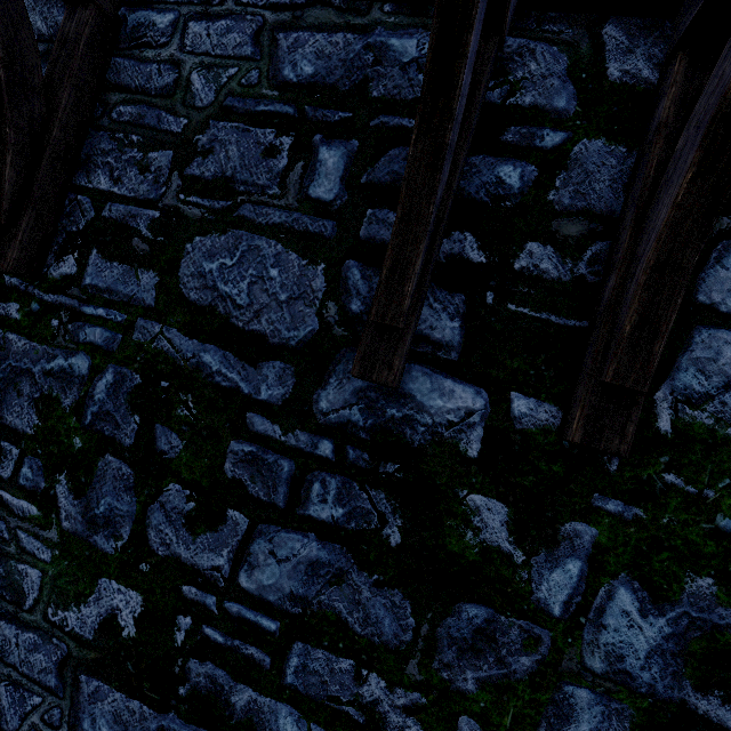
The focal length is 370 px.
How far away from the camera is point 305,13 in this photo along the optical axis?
1.95 m

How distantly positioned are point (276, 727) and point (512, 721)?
3.37 feet

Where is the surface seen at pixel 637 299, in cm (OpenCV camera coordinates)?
(92, -22, 124)

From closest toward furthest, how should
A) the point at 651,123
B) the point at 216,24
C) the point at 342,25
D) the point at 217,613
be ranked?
the point at 651,123, the point at 217,613, the point at 342,25, the point at 216,24

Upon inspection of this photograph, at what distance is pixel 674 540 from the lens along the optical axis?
140cm

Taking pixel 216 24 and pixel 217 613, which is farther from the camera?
pixel 216 24

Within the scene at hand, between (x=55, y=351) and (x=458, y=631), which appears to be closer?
(x=458, y=631)

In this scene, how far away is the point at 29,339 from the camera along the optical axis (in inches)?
84.2

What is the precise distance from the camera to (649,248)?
1236 mm

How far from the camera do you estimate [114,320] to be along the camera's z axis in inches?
79.7

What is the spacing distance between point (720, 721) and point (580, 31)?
2828 millimetres

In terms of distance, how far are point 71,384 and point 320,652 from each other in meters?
1.91

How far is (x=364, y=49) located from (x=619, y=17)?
115 centimetres

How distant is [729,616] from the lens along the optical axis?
53.1 inches

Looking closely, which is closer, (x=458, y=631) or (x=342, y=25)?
(x=458, y=631)

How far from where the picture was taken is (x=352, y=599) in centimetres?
163

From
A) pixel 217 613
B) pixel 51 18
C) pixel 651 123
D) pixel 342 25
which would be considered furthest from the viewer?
pixel 51 18

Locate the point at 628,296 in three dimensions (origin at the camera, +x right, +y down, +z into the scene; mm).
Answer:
(928, -244, 1288)

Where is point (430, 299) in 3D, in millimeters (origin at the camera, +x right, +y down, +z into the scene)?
(296, -301, 1677)

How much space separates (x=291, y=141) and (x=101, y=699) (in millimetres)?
3003

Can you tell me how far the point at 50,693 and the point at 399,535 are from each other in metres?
2.05

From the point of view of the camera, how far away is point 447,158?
1354 millimetres

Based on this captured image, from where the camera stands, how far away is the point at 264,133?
193 cm
